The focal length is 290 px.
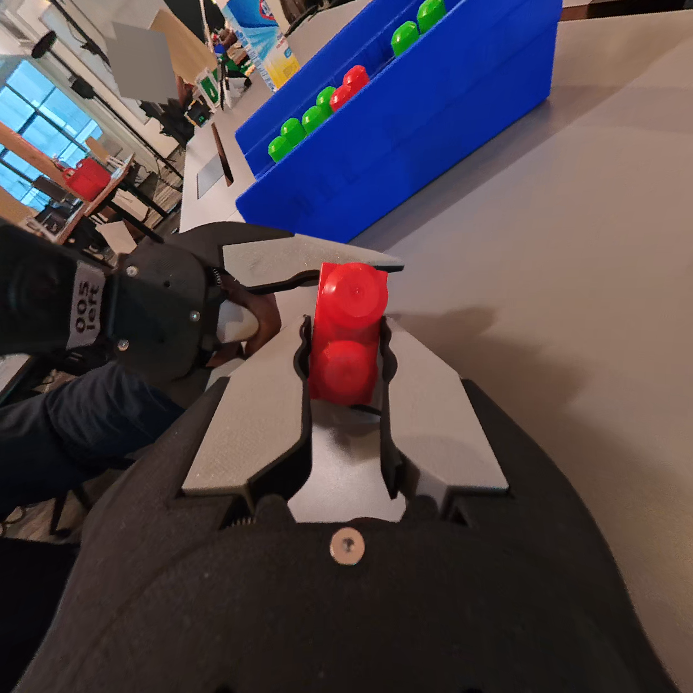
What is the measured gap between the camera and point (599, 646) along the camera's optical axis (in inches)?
1.56

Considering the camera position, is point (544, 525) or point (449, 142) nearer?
point (544, 525)

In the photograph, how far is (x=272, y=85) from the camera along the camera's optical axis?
25.74 inches

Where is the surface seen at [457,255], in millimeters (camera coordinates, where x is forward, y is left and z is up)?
(224, -86, 70)

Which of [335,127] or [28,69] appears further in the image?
[28,69]

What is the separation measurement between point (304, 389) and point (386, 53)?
44.8 cm

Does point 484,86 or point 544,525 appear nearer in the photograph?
point 544,525

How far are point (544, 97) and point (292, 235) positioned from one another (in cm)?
26.8

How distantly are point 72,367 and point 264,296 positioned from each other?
95.7 cm

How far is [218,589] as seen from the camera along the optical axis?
0.045m

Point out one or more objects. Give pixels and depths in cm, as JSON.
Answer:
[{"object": "smooth red two-stud block", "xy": [347, 337], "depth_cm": 12.2}, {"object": "blue bin", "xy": [412, 150], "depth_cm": 25.2}, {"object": "grey table", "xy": [562, 262], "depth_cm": 17.9}]

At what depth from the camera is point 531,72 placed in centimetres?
23.2

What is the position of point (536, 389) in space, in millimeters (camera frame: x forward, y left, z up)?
(154, -101, -23)

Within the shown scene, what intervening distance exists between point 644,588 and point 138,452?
0.764 meters

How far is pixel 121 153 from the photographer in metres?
4.840

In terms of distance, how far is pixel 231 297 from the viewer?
0.609ft

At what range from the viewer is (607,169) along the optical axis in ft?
0.630

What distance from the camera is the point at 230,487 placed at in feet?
0.205
